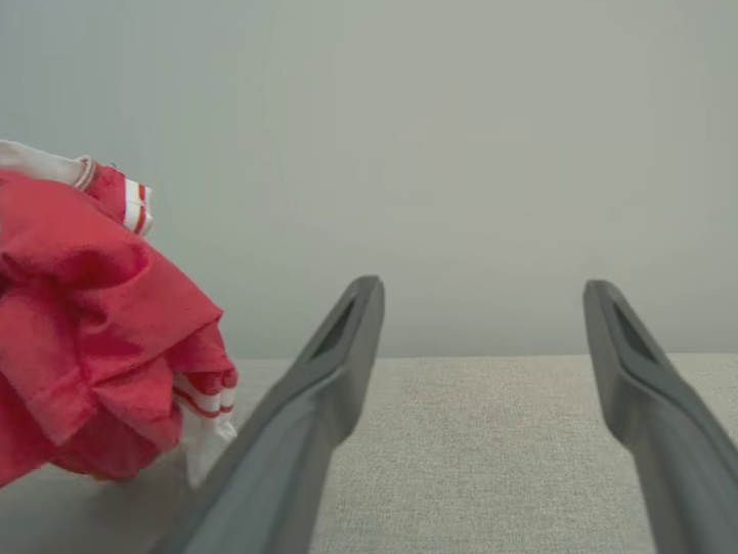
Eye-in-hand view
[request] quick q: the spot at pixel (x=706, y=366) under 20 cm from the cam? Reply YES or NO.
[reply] NO.
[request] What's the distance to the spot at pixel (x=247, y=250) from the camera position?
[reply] Somewhere near 70.7 cm.
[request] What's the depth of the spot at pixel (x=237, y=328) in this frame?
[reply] The depth is 76.6 cm.
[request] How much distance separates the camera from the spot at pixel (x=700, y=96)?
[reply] Close to 46.0 cm.
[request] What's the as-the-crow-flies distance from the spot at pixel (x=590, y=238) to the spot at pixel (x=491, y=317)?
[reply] Estimated: 16.3 cm.
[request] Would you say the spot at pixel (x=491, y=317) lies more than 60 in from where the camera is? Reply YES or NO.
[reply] NO.
